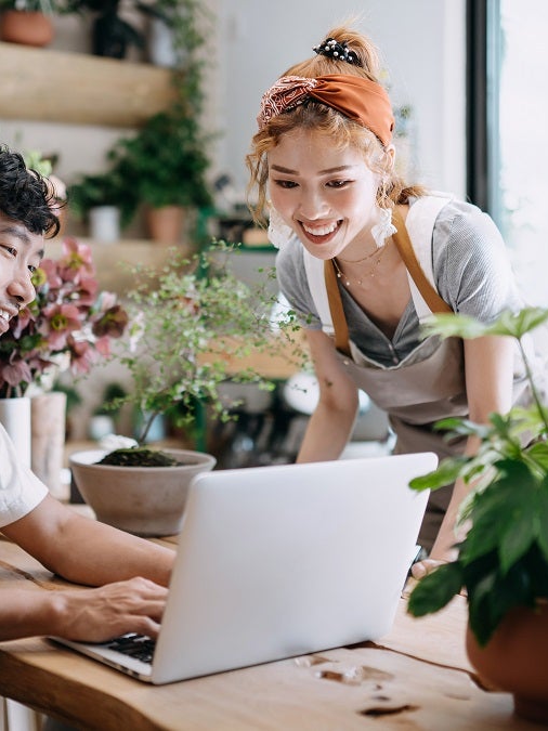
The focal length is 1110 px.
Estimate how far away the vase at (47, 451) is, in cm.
219.9
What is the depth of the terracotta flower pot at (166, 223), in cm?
506.6
